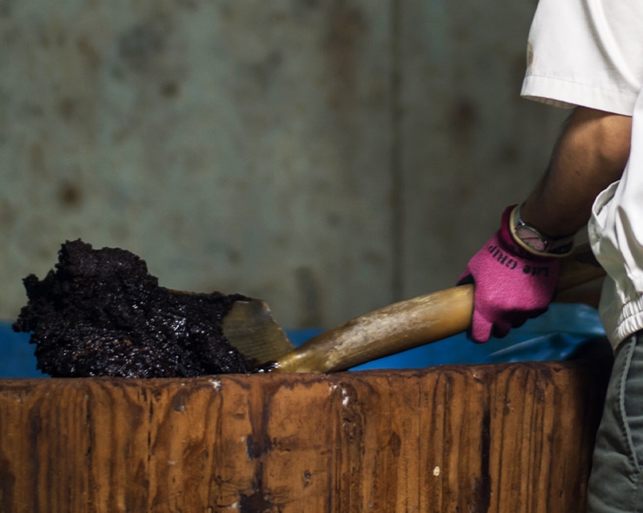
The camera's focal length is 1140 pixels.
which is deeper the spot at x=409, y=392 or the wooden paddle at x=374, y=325 wooden paddle at x=374, y=325
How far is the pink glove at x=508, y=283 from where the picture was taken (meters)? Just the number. 1.303
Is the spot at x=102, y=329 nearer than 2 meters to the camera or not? yep
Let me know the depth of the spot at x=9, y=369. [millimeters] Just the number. 1556
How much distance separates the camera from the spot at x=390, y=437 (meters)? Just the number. 1.123
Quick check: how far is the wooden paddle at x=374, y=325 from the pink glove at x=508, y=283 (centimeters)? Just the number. 16.3
